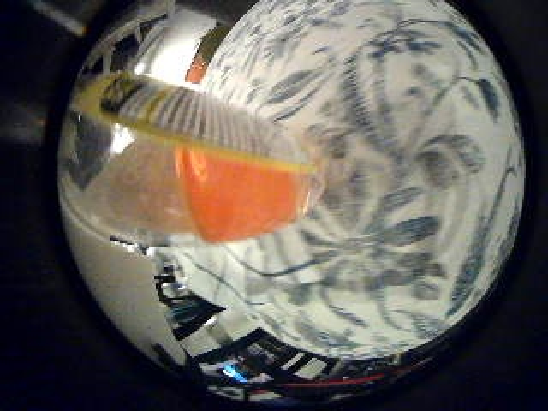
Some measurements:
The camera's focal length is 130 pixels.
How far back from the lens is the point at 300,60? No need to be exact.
~10 centimetres
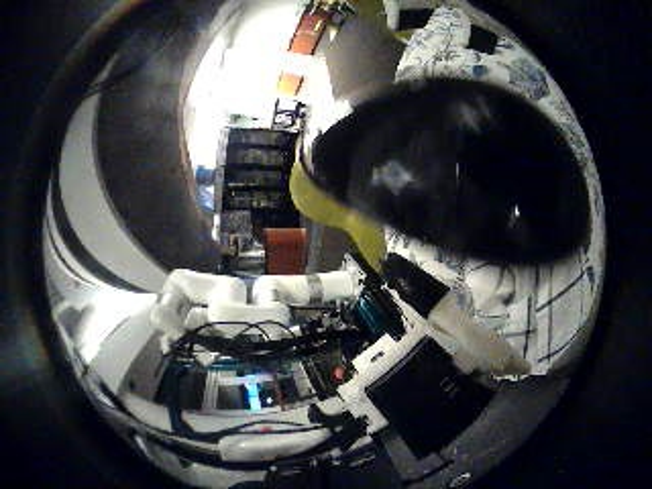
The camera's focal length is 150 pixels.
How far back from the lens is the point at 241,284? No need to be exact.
~38 centimetres
